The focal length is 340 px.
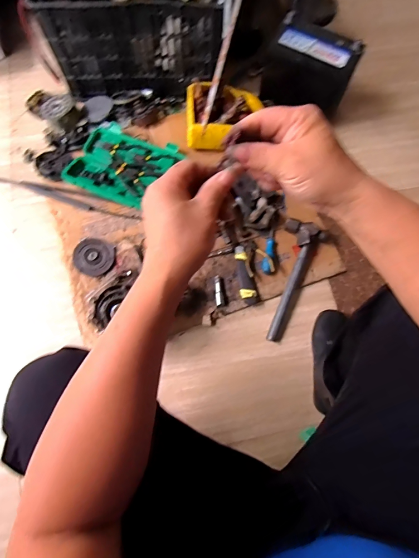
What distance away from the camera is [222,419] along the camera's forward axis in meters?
0.782

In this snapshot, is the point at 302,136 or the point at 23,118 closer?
the point at 302,136

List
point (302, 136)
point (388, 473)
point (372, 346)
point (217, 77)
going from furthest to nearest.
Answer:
point (217, 77) > point (372, 346) > point (388, 473) > point (302, 136)

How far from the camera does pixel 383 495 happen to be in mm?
397

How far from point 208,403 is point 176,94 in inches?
36.39

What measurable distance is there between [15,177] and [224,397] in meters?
0.836

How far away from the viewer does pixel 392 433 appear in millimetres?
421

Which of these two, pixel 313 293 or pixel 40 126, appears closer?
pixel 313 293

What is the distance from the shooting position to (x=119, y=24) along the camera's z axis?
85.5cm

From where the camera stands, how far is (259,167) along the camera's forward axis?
31.1 cm

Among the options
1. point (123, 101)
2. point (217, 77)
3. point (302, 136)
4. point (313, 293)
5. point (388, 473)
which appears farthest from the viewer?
point (123, 101)

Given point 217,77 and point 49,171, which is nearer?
point 217,77

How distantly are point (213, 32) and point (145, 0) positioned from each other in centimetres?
17.9

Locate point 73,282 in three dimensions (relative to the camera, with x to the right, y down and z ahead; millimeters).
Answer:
(-351, 8, 875)

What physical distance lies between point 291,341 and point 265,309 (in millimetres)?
101

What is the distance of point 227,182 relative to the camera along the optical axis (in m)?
0.320

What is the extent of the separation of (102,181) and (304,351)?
2.274 feet

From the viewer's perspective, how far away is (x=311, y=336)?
826mm

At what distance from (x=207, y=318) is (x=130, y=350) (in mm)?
558

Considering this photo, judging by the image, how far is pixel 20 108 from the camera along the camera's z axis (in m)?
1.058

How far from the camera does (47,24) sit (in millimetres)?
860

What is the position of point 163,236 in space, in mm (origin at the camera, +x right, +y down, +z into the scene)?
(-40, -36, 294)

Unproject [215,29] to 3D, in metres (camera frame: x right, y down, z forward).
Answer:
(0.016, -0.637, 0.867)
